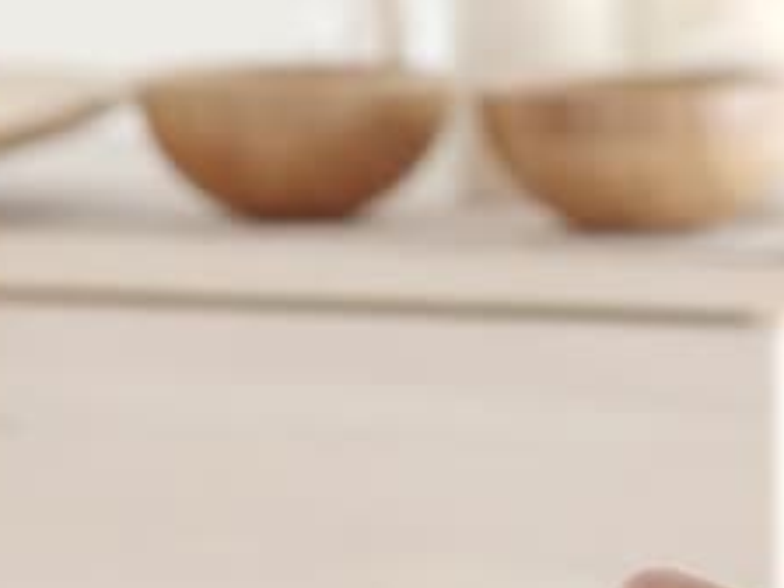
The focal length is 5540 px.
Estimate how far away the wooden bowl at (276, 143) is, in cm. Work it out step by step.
Opposite edges: (137, 103), (452, 103)
True span ≈ 20.4 cm
Span in pixels = 452 − 137 = 315 px
Depth = focal length × true span ÷ span in pixels = 5540 × 20.4 ÷ 315 = 358.8 cm
